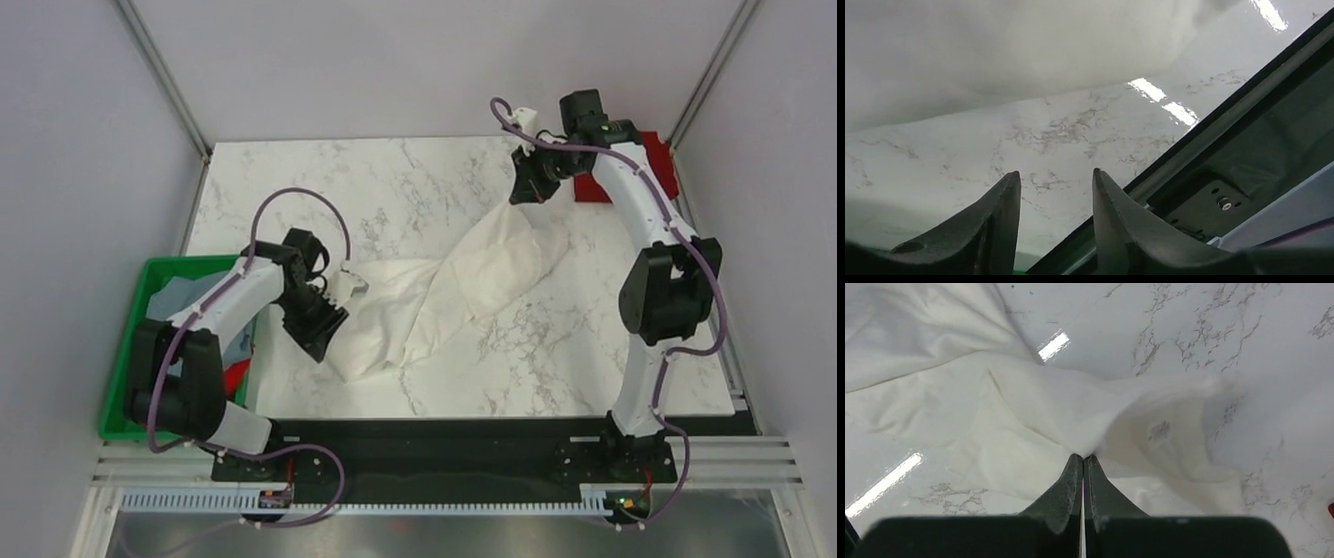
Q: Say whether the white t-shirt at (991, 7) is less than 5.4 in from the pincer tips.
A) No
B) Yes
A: B
